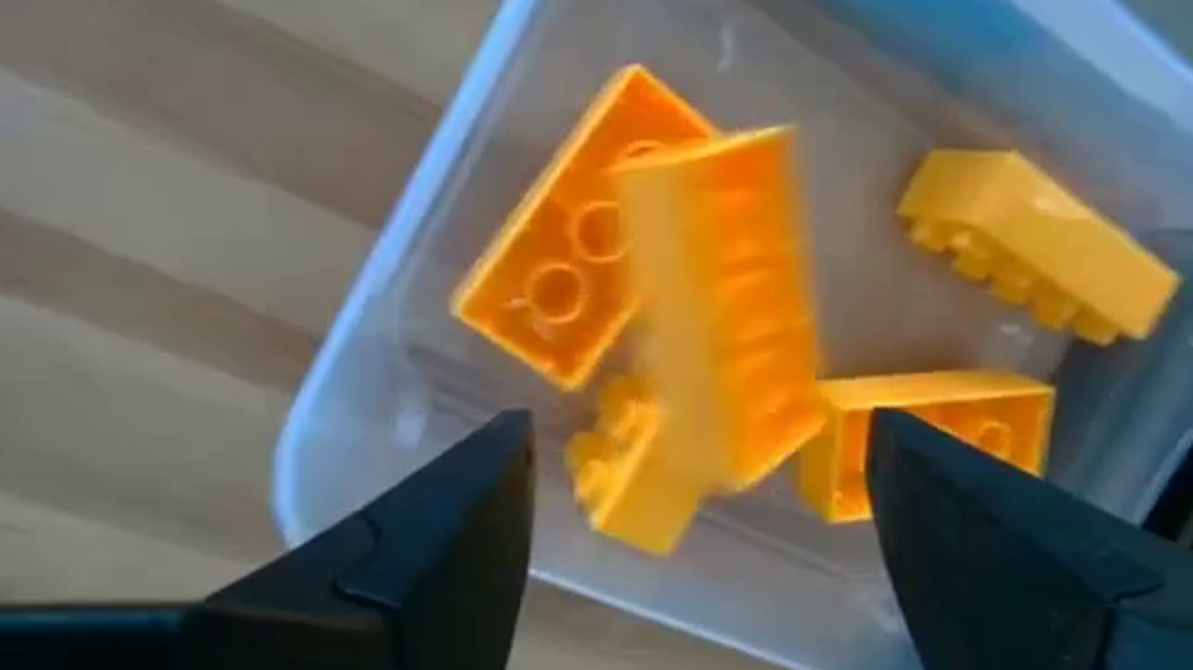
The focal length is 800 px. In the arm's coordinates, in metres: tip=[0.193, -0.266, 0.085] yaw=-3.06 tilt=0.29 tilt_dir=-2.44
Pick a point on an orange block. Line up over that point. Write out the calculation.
Orange block: at (546, 295)
Where the gripper would land: (614, 340)
Error right in the picture ≈ -0.014 m
Error up in the picture ≈ 0.010 m
Picture right, in the arm's axes = (cos(yaw), sin(yaw)) = (cos(-3.06), sin(-3.06)) = (-0.997, -0.082)
Picture up, in the arm's axes = (-sin(yaw), cos(yaw)) = (0.082, -0.997)
Move = error right · picture right + error up · picture up = -0.014 · (-0.997, -0.082) + 0.010 · (0.082, -0.997) = (0.015, -0.009) m
Target = tip + move = (0.193, -0.266) + (0.015, -0.009) = (0.208, -0.275) m
Distance to move = √(0.015² + (-0.009)²) = 0.017 m
Lined up to begin with (within 0.02 m)? 0.017 < 0.02, so yes
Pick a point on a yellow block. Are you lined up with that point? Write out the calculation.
Yellow block: at (992, 214)
Where the gripper would land: (614, 340)
Error right in the picture ≈ 0.094 m
Error up in the picture ≈ 0.024 m
Picture right, in the arm's axes = (cos(yaw), sin(yaw)) = (cos(-3.06), sin(-3.06)) = (-0.997, -0.082)
Picture up, in the arm's axes = (-sin(yaw), cos(yaw)) = (0.082, -0.997)
Move = error right · picture right + error up · picture up = 0.094 · (-0.997, -0.082) + 0.024 · (0.082, -0.997) = (-0.092, -0.032) m
Target = tip + move = (0.193, -0.266) + (-0.092, -0.032) = (0.101, -0.298) m
Distance to move = √((-0.092)² + (-0.032)²) = 0.097 m
Lined up (within 0.02 m)? 0.097 ≥ 0.02, so no
